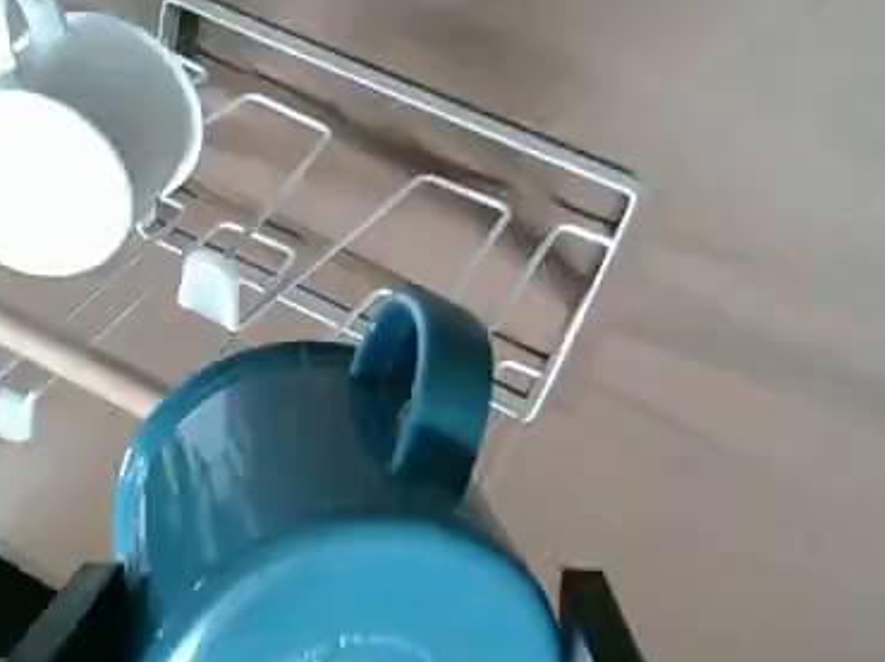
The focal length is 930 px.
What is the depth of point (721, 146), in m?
0.36
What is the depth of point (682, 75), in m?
0.36
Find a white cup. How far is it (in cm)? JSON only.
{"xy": [60, 154], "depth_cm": 28.3}
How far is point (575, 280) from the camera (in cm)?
41.7
